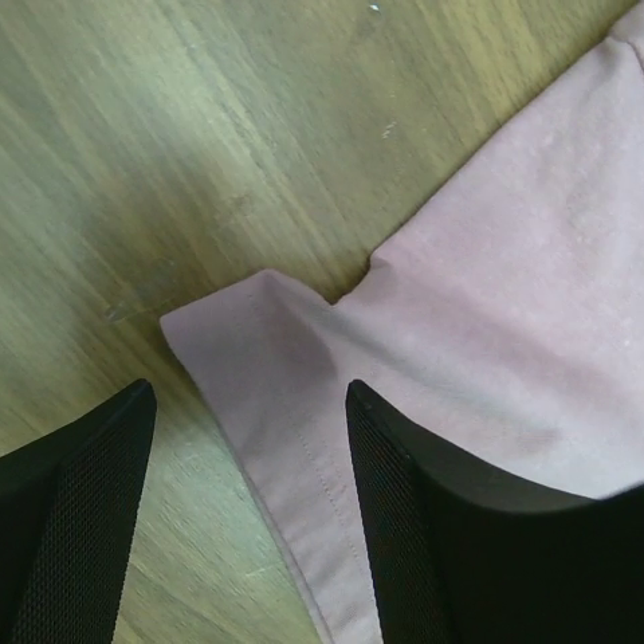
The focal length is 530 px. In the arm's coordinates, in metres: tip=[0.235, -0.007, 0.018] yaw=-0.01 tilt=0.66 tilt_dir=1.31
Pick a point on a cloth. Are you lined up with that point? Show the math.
Cloth: at (517, 321)
Where the gripper would land, going straight down: (243, 385)
Error right in the image ≈ 0.087 m
Error up in the image ≈ 0.016 m
Image right, in the arm's axes = (cos(yaw), sin(yaw)) = (cos(-0.01), sin(-0.01)) = (1.000, -0.010)
Image up, in the arm's axes = (-sin(yaw), cos(yaw)) = (0.010, 1.000)
Move = error right * image right + error up * image up = 0.087 * (1.000, -0.010) + 0.016 * (0.010, 1.000) = (0.087, 0.015) m
Goal = tip + move = (0.235, -0.007) + (0.087, 0.015) = (0.322, 0.008) m
Distance to move = sqrt(0.087^2 + 0.015^2) = 0.088 m
Lined up (within 0.02 m)? 0.088 >= 0.02, so no
